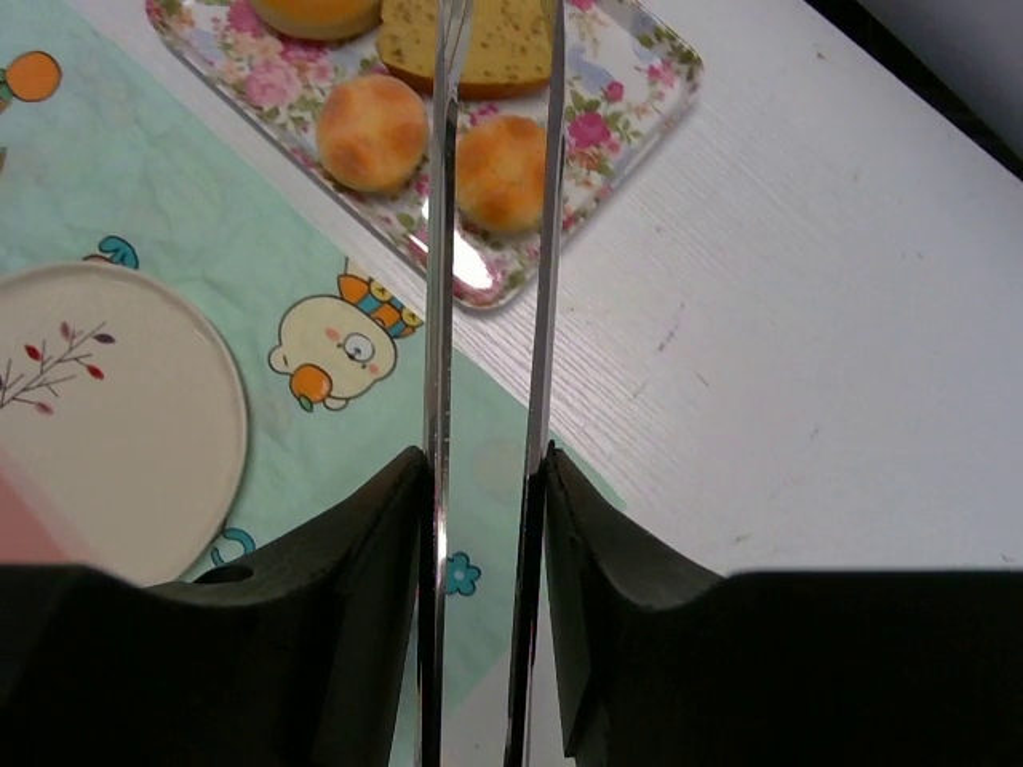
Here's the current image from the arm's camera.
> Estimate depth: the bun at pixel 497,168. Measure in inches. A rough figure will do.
About 14 in from the camera.
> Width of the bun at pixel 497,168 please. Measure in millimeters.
Roughly 50 mm.
